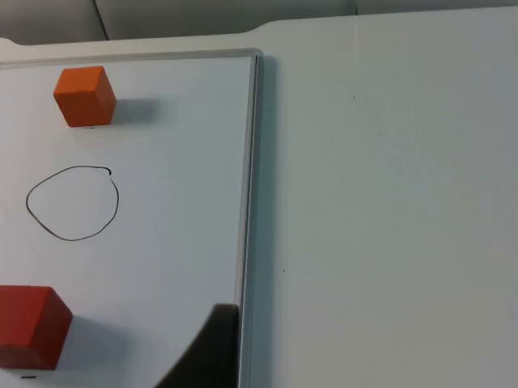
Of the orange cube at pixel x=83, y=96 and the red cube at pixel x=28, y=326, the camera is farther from the orange cube.
